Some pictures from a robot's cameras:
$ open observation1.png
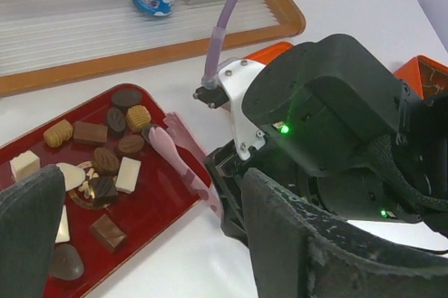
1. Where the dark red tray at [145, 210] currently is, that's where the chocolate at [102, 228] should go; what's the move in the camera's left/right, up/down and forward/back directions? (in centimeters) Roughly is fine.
right: 4 centimeters, then up: 1 centimeter, then forward: 4 centimeters
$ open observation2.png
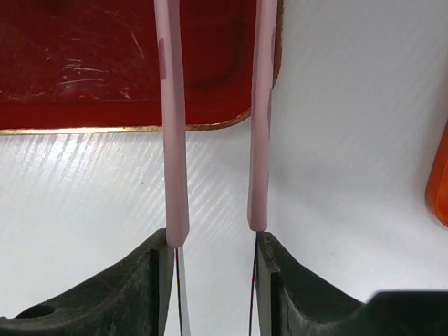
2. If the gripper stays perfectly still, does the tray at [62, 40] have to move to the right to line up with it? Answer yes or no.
yes
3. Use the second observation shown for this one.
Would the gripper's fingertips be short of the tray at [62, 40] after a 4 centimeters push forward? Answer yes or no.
yes
